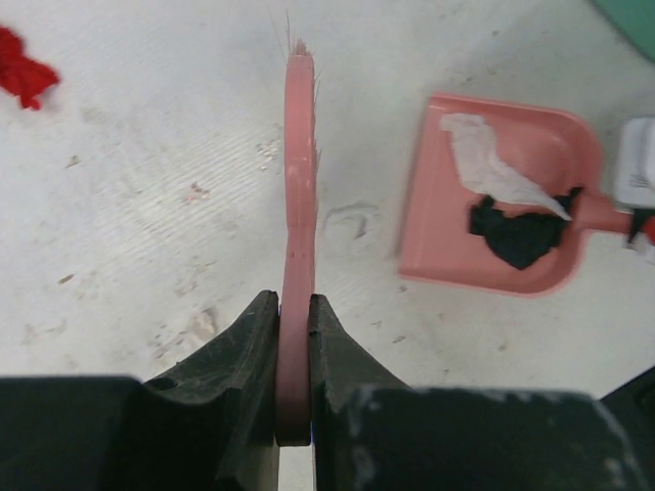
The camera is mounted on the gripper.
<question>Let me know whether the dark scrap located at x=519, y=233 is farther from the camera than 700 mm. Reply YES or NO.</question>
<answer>NO</answer>
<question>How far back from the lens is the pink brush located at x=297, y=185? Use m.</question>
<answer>0.150 m</answer>
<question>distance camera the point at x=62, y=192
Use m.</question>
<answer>0.333 m</answer>
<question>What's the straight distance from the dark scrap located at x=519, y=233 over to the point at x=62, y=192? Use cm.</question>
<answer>35.7 cm</answer>
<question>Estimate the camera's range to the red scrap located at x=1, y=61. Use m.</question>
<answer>0.305 m</answer>
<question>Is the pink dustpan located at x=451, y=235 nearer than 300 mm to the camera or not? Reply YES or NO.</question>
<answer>NO</answer>
